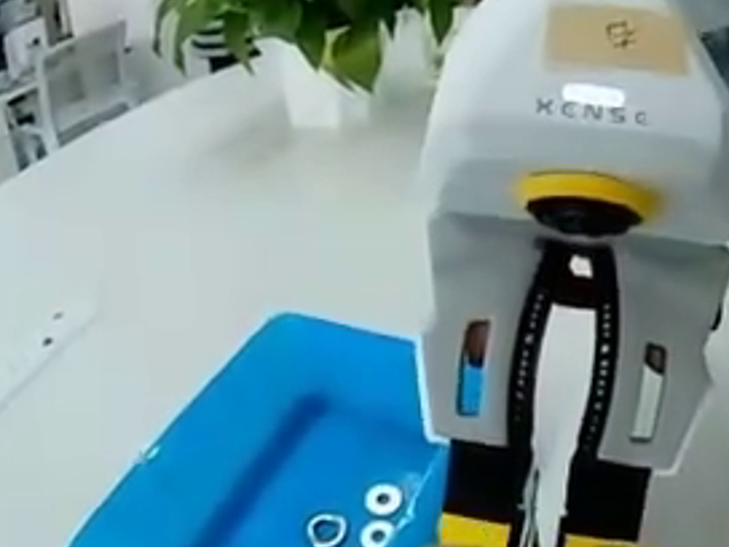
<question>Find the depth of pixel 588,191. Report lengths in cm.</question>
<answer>The depth is 9.0cm.</answer>
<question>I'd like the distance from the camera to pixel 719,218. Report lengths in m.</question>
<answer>Roughly 0.095m from the viewpoint.</answer>
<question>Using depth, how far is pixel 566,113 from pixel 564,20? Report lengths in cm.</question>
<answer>It's about 1.9cm.</answer>
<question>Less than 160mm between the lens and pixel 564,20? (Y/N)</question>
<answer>Y.</answer>
